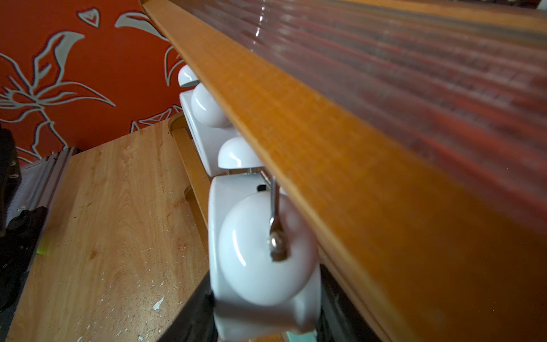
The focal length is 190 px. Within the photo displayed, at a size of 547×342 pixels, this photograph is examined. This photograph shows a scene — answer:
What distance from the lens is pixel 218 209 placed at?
0.268ft

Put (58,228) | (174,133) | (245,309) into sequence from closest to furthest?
(245,309), (174,133), (58,228)

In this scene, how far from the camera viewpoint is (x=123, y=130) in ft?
2.075

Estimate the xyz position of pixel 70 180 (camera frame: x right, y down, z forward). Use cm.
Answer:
(-51.1, 3.4, 49.6)

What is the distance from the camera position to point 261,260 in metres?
0.062

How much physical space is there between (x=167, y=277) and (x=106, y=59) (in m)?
0.544

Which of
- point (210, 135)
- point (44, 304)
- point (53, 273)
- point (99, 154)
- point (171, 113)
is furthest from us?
point (171, 113)

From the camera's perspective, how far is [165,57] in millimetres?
559

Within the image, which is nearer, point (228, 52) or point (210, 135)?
point (228, 52)

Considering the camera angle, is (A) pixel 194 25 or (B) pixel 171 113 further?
(B) pixel 171 113

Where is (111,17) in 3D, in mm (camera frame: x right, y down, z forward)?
(-378, -338, 464)

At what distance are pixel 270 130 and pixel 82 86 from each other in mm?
719

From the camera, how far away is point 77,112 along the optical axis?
55.1cm

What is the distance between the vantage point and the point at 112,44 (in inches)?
19.42

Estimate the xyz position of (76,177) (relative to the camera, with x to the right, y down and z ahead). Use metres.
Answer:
(-0.501, 0.026, 0.501)

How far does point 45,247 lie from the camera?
383 mm

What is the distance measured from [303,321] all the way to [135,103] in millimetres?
721

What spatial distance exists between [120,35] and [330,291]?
68.1 centimetres

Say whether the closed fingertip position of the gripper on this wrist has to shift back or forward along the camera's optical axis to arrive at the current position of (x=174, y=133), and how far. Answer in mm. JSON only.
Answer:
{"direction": "forward", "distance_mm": 182}

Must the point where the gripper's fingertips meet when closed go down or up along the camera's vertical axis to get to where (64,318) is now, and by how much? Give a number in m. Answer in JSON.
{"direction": "down", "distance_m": 0.170}

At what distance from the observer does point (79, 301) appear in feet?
1.017

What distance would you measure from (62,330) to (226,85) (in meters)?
0.450

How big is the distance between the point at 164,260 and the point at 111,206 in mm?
203

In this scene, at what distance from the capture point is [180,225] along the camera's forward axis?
36.9cm

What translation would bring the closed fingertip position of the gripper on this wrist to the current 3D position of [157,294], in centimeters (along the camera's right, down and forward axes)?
(-17.3, 13.6, 20.4)

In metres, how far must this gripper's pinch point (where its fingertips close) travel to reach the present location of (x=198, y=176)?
0.156

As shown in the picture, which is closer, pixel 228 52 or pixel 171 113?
pixel 228 52
